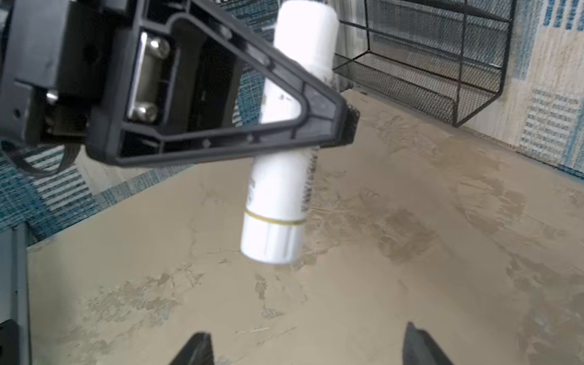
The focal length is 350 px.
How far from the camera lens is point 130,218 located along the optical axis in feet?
1.993

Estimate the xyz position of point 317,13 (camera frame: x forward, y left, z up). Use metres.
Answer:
(0.123, -0.009, 0.057)

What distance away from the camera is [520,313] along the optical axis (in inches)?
14.81

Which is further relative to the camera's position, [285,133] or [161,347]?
[161,347]

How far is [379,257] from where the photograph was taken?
1.520 ft

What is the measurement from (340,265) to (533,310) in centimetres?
21.8

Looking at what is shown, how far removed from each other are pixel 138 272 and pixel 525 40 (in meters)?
0.664

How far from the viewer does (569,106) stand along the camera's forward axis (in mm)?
503

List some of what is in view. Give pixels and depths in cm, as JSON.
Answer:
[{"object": "white cylindrical tube", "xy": [277, 199], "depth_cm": 13.0}]

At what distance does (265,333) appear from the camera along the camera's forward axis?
413mm

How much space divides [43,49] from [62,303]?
48.8 centimetres

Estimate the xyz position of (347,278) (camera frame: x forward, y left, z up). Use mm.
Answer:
(447, -72, -112)

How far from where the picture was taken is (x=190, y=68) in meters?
0.130

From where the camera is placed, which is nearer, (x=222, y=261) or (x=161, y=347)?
(x=161, y=347)

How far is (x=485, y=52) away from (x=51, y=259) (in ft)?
2.458

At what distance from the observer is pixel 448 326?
1.248 ft

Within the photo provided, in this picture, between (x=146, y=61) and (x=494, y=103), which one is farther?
(x=494, y=103)

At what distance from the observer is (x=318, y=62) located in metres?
0.125
